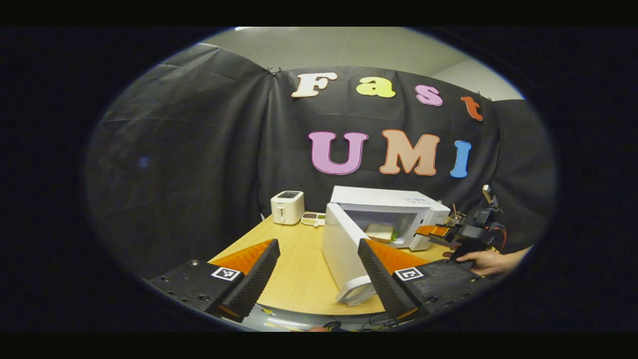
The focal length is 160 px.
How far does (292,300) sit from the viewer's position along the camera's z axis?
30.1cm

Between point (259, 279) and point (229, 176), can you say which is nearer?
point (259, 279)

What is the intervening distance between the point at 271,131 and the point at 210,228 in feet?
2.207

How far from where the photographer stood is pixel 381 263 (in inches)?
3.62

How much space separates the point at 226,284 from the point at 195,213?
0.723m

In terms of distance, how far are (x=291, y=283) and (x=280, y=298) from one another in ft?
0.248

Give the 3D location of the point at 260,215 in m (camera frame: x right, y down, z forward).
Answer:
(-0.390, 0.239, 0.965)

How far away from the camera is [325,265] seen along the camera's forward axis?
472mm

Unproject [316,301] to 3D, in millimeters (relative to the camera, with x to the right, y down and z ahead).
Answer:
(-10, 350, 302)

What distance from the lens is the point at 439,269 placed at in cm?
6.1

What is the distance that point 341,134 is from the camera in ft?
2.570

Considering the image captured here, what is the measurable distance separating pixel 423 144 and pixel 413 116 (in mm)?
187

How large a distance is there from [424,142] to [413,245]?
620 millimetres

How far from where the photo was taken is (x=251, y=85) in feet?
2.194

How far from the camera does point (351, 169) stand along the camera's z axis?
0.817 metres

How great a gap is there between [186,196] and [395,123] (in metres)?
1.090

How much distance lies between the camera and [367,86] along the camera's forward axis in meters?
0.695

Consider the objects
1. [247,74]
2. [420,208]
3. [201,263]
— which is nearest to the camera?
[201,263]

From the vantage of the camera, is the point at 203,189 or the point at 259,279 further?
the point at 203,189

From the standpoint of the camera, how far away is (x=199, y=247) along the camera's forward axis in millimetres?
556

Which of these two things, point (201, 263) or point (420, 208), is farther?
point (420, 208)

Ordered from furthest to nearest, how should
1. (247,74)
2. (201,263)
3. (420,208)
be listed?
(247,74), (420,208), (201,263)

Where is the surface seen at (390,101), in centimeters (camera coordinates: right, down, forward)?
(38.2, -50.6, 70.4)
